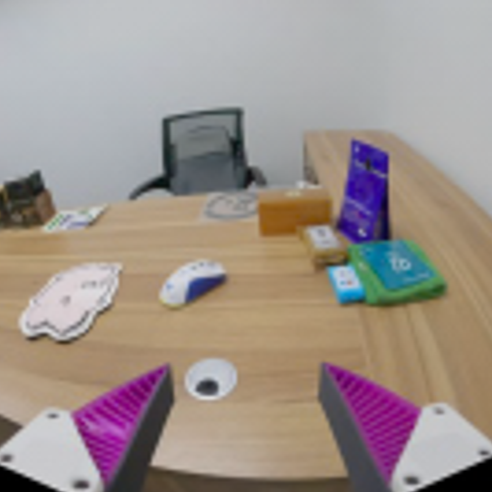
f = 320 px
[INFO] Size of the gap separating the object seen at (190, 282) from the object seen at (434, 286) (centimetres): 22.5
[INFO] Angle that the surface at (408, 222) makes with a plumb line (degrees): 90
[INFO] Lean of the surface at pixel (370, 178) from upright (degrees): 20
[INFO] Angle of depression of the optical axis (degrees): 31
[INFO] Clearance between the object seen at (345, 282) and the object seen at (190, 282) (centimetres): 19.1
